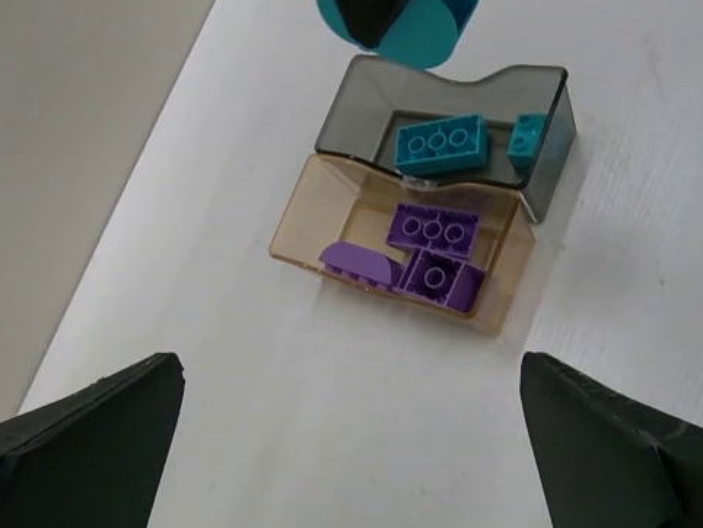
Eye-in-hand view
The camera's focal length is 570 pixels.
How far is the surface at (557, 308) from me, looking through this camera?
35.6 cm

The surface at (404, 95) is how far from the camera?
44.3 cm

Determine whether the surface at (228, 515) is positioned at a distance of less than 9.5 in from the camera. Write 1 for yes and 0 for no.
0

